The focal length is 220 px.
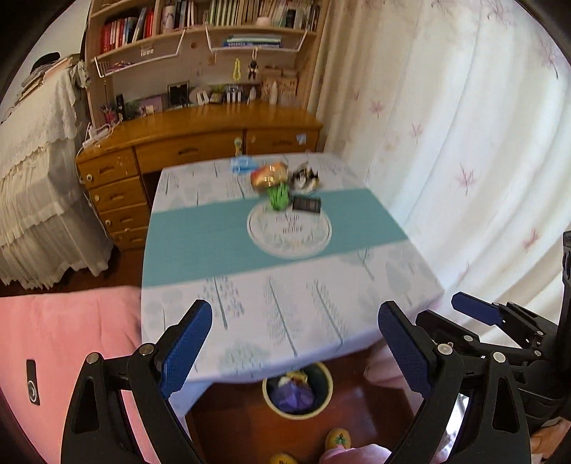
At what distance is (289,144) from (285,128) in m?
0.094

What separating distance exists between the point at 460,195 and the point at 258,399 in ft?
3.583

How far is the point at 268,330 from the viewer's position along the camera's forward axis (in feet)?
1.270

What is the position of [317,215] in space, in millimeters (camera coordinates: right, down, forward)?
(72, -76, 613)

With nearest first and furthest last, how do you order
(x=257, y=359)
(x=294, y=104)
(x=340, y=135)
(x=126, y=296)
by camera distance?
(x=257, y=359)
(x=126, y=296)
(x=340, y=135)
(x=294, y=104)

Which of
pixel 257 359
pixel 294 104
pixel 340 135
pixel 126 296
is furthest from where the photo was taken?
pixel 294 104

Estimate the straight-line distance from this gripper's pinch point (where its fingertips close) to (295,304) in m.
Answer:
0.314

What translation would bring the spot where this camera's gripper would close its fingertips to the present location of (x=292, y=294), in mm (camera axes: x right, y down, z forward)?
(2, 73, 315)

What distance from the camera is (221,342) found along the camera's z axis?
14.08 inches

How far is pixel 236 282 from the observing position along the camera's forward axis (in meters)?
0.446

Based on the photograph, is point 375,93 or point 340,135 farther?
point 340,135

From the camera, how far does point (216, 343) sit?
0.354 meters

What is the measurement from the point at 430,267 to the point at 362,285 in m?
0.239

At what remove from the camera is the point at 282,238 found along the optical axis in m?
0.545

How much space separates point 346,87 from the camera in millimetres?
708

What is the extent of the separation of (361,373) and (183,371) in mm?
1162

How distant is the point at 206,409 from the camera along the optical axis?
0.738 metres

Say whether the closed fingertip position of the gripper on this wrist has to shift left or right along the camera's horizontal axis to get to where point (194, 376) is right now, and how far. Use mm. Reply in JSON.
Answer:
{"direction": "left", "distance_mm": 173}

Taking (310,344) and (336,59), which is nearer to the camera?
(310,344)

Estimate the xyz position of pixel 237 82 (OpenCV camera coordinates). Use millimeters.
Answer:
(-343, -1022, 1095)

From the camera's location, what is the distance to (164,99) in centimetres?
98.9

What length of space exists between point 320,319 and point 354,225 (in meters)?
0.304

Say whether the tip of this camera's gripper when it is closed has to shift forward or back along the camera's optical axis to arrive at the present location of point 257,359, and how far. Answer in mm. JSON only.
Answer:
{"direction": "forward", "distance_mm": 218}

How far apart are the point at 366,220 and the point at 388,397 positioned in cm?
97.0

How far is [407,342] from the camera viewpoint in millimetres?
75

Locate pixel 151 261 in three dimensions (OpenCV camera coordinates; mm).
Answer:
(-333, 46, 445)
